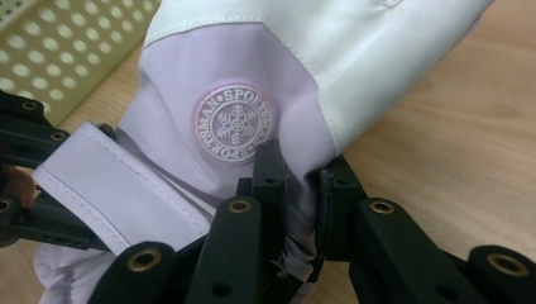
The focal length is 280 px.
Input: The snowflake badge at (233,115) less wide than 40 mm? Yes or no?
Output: yes
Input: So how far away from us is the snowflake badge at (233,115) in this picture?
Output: Roughly 0.084 m from the viewpoint.
